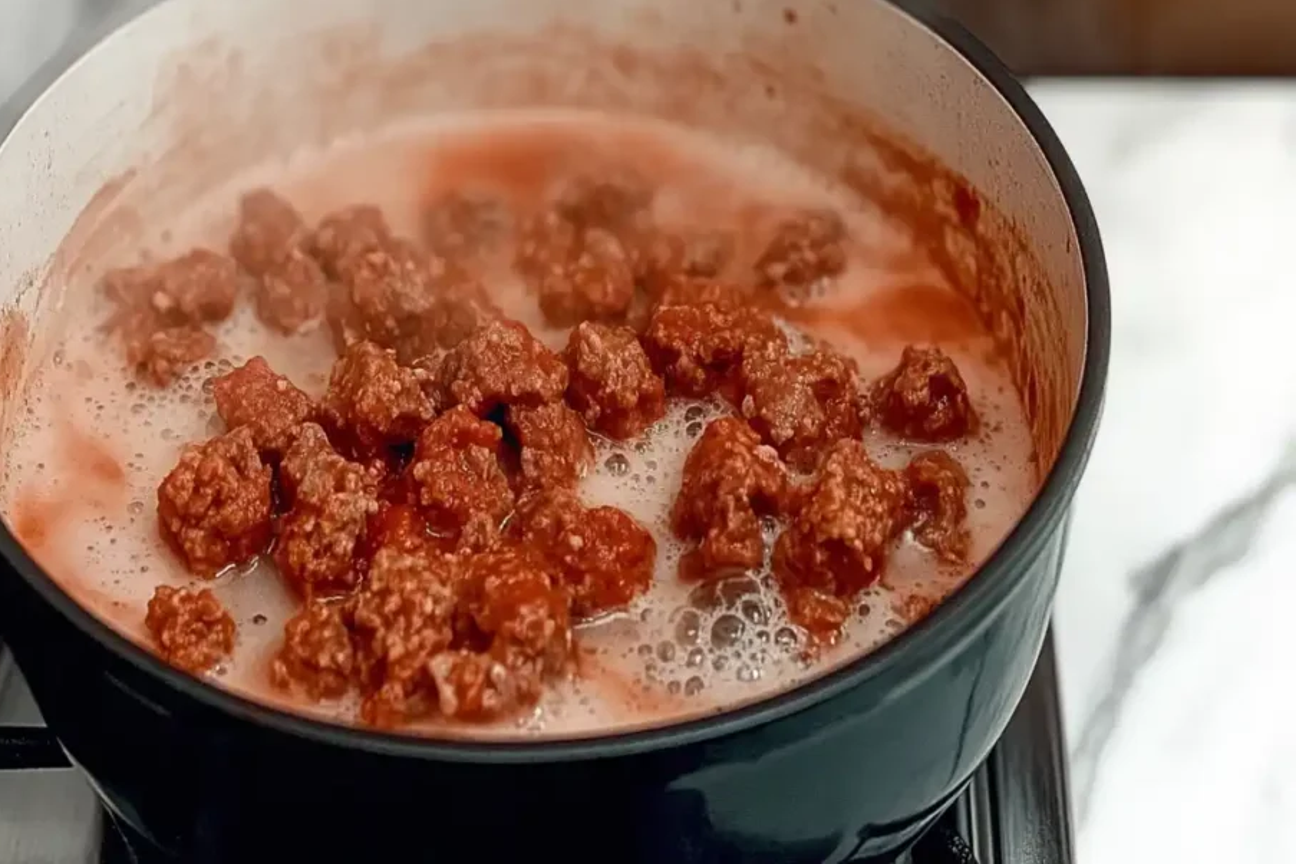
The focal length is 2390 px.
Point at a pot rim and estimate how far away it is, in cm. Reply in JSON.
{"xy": [587, 745], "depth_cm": 37.3}
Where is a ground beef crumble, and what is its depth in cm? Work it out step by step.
Location: (841, 526)
Edges: (801, 623), (873, 461)
Span in the image = √((873 − 801)² + (623 − 461)²) = 177 px
Real span ≈ 3.4 cm
Distance from the camera = focal length × real span ÷ span in the image = 2390 × 3.4 ÷ 177 = 45.9 cm
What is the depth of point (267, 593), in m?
0.480
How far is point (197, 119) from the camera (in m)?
0.565
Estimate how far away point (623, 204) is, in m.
0.562
